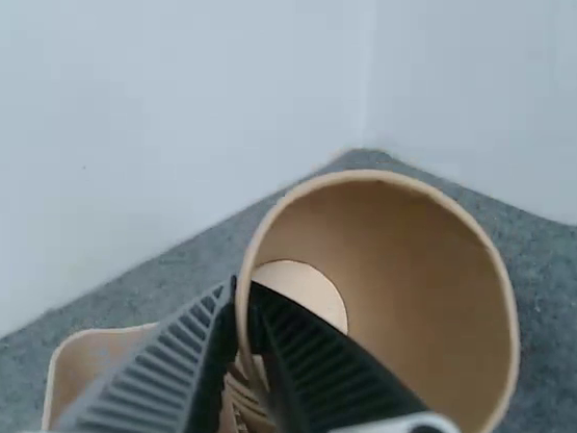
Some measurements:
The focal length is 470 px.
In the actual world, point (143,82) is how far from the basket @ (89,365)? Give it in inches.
Around 10.9 inches
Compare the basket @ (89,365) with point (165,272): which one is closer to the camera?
The basket @ (89,365)
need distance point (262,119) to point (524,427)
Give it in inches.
Around 15.4 inches
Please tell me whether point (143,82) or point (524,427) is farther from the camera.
Point (143,82)
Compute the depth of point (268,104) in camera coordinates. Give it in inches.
Around 21.6 inches
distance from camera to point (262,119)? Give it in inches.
Around 21.7 inches
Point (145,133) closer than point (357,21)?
Yes
